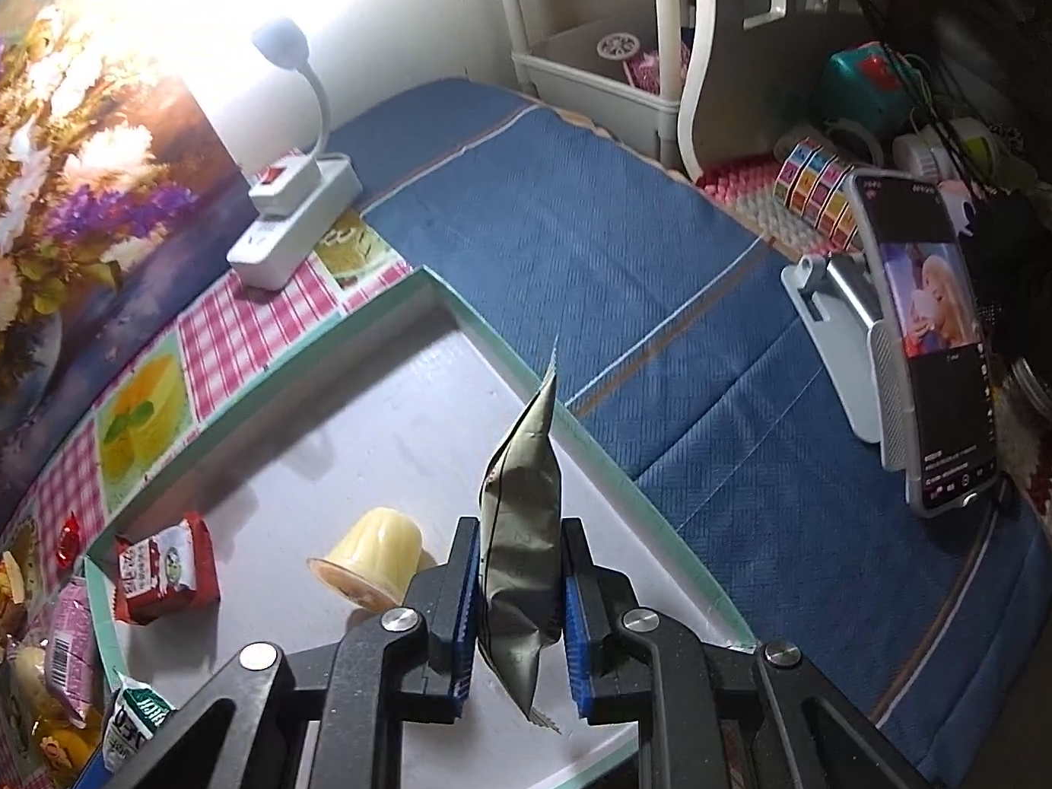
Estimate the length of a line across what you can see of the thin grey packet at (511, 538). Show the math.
True size ≈ 1.7 cm
Edges: (481, 538), (560, 539)
Size in the image = √((560 - 481)² + (539 - 538)²) = 79 px
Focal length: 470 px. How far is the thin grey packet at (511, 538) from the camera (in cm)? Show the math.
Depth = focal length · true size / size in the image = 470 · 1.7 / 79 = 10.1 cm
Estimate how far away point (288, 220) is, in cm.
28.6
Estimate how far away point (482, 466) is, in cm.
21.1
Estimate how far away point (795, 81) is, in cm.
25.4
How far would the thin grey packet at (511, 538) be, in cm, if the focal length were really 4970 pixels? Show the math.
Depth = focal length · true size / size in the image = 4970 · 1.7 / 79 = 106.9 cm
